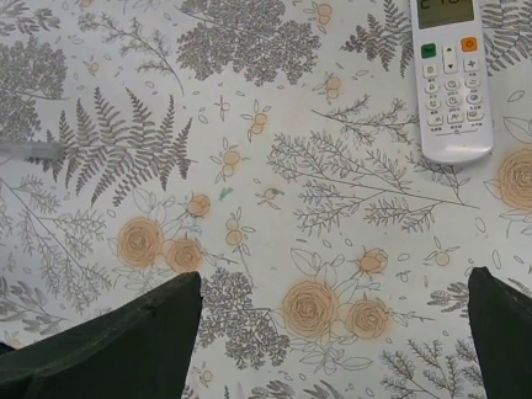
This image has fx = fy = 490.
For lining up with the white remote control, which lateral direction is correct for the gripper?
right
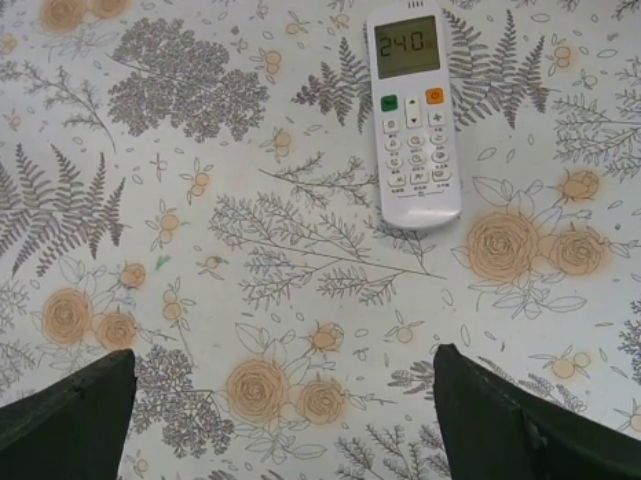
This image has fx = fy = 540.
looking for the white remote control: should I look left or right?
right
